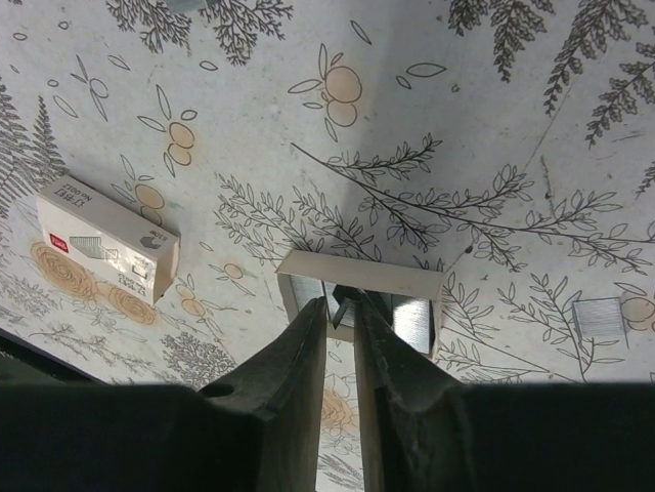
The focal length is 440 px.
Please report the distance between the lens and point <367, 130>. Around 12.2 cm.
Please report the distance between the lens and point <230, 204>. Around 15.9 cm.
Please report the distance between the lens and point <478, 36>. Around 9.8 cm.
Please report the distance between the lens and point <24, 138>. Around 18.0 cm.
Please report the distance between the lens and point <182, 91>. Around 13.7 cm.
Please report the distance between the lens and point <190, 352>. Around 23.9 cm.
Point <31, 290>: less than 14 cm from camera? no
